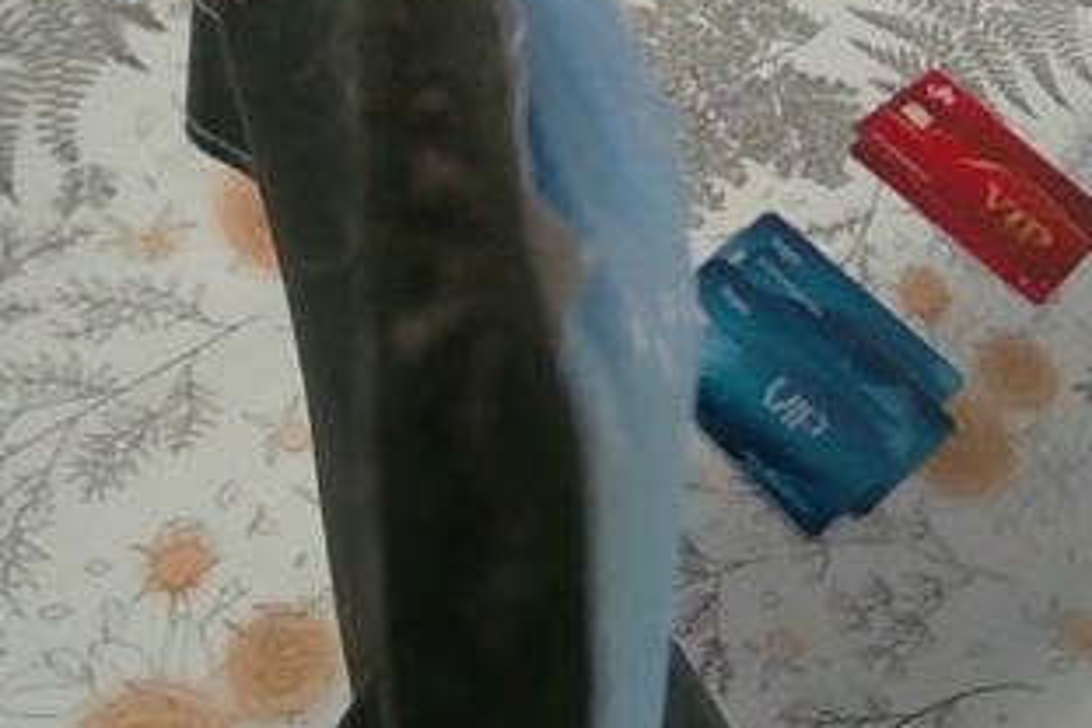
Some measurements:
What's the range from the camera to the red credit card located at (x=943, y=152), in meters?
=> It's 0.553 m away.
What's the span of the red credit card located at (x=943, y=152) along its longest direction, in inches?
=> It's 3.4 in long.
